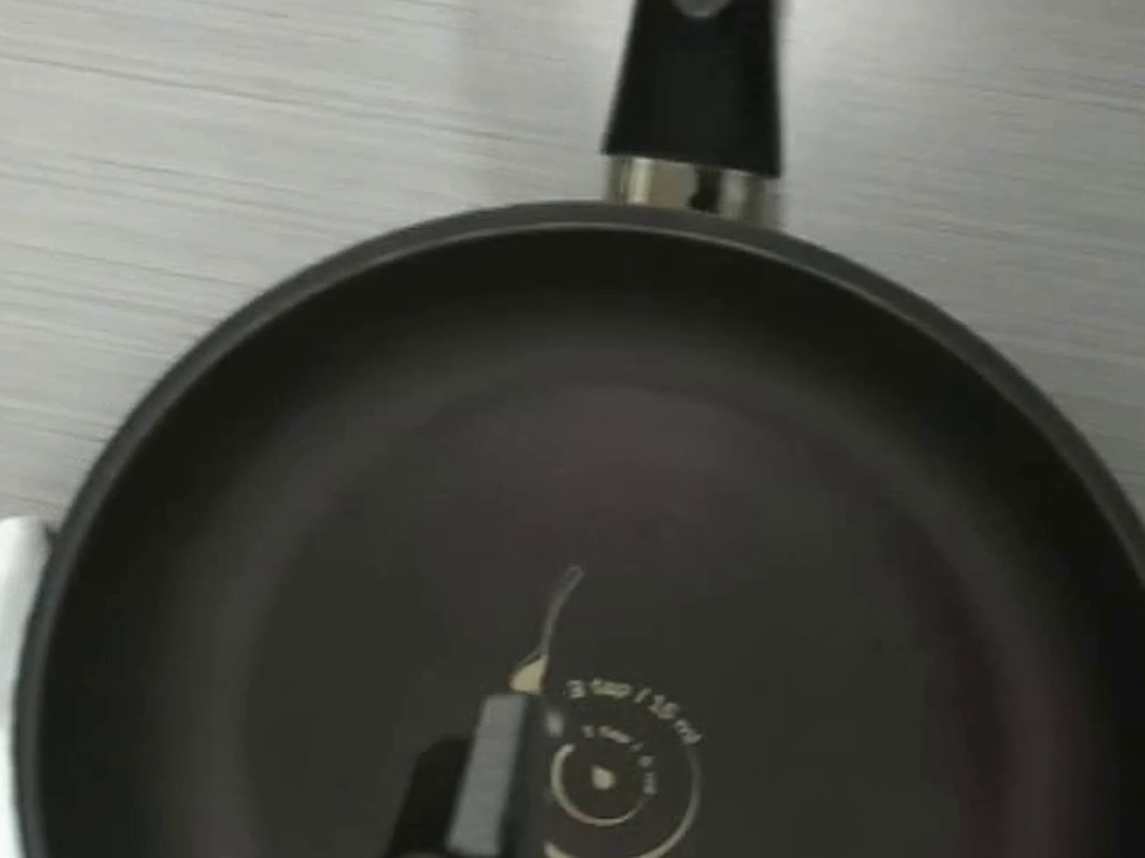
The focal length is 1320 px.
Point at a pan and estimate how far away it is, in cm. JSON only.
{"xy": [584, 456], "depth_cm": 38.8}
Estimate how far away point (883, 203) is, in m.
0.366
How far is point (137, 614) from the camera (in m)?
0.388
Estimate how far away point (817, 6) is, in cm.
36.1
